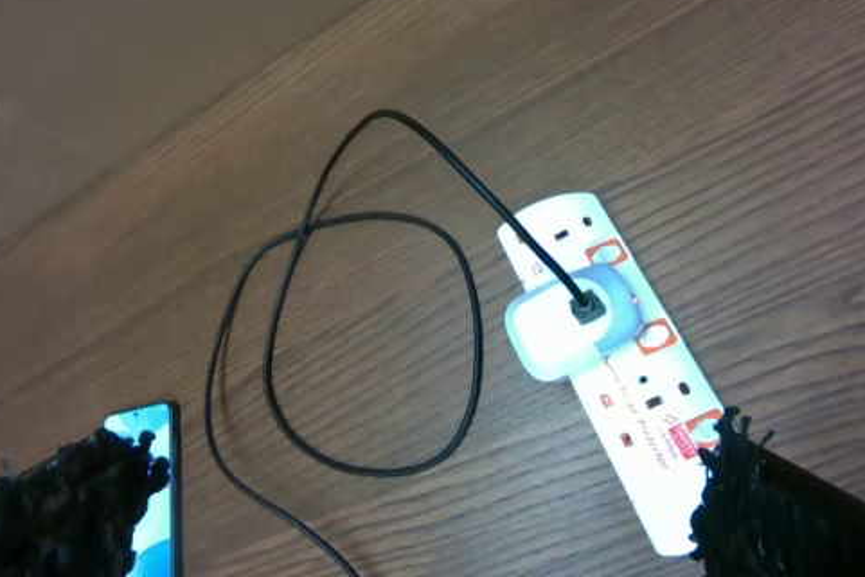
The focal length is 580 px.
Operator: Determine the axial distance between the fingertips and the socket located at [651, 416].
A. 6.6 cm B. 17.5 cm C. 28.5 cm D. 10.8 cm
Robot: B
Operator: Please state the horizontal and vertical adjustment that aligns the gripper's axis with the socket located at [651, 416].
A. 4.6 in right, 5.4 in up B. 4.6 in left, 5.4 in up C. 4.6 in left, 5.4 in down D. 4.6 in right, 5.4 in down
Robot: D
